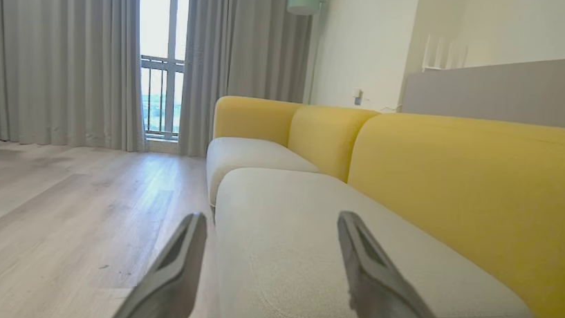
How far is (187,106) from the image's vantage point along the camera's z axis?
3.454 m

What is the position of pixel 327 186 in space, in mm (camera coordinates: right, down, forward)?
(173, 107, 1316)

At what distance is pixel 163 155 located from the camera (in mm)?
3307

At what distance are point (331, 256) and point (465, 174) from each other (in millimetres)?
491

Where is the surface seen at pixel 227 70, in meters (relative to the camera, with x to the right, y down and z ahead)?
(-0.551, -0.884, 3.483)

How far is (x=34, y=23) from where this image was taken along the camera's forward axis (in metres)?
3.040

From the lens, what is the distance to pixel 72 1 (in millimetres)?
3100

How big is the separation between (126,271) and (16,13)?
3085 millimetres

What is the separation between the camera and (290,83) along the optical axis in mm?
3650

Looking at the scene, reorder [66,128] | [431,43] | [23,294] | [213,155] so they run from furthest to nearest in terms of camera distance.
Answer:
1. [66,128]
2. [213,155]
3. [431,43]
4. [23,294]

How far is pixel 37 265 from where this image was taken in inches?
43.86

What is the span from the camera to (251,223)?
85.0cm

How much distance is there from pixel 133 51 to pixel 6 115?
1322 millimetres

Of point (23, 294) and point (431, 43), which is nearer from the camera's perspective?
point (23, 294)

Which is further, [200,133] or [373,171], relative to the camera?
[200,133]

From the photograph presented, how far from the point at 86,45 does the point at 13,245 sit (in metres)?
2.518

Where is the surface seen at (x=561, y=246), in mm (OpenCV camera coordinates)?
(545, 170, 649)

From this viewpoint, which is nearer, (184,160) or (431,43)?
(431,43)

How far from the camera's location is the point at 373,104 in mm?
2137

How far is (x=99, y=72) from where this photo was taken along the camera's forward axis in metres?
3.227

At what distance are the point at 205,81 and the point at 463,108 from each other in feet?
8.505

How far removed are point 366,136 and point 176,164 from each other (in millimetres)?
1982

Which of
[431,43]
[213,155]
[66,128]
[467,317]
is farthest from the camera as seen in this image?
[66,128]
